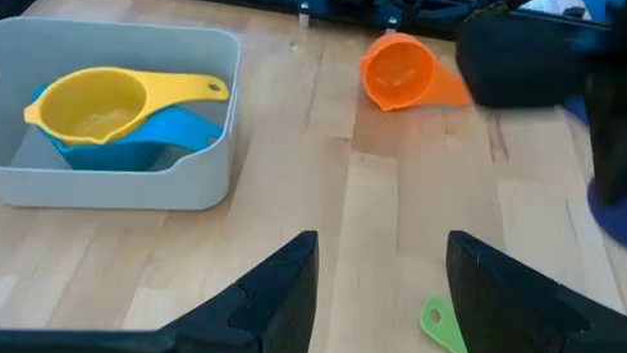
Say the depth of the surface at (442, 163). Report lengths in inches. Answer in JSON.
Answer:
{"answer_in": 15.5}
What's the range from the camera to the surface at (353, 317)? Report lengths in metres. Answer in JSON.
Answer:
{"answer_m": 0.301}
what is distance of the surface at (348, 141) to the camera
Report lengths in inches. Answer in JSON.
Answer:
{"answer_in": 15.9}
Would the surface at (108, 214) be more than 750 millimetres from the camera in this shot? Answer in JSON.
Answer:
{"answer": false}
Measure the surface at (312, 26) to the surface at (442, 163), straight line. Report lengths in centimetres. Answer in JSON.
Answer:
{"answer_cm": 24.3}
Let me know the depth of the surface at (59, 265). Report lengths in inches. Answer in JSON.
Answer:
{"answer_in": 12.4}
